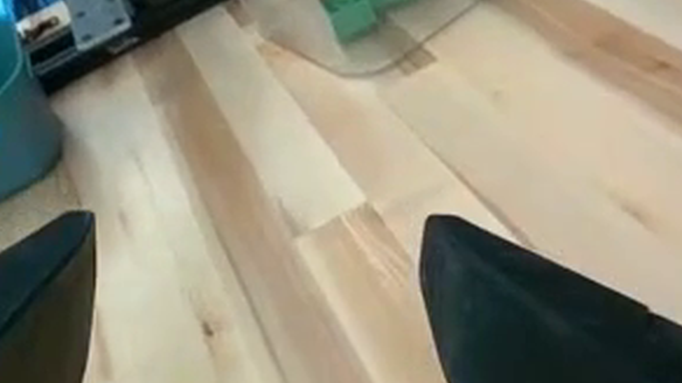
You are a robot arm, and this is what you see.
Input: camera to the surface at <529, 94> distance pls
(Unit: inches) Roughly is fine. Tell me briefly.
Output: The range from the camera to the surface at <529, 94> is 17 in.
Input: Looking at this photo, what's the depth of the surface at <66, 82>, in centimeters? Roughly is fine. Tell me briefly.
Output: The distance from the camera to the surface at <66, 82> is 61 cm.
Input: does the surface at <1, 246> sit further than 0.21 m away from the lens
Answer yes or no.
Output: Yes.
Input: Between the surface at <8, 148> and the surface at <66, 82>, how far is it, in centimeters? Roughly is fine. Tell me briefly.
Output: The distance of the surface at <66, 82> from the surface at <8, 148> is about 14 cm.
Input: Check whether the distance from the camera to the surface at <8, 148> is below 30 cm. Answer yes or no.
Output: No.
